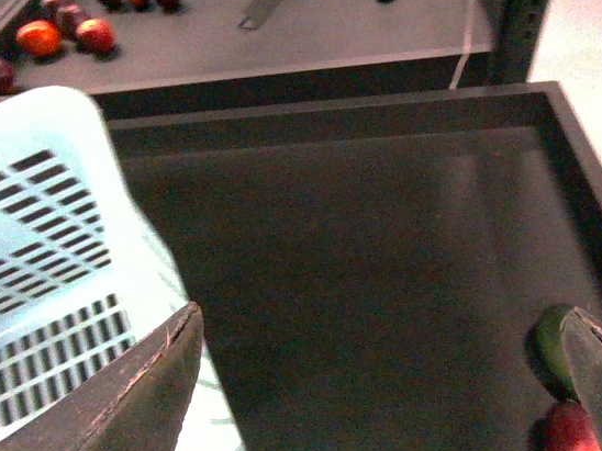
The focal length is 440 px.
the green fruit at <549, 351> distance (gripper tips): 0.438 m
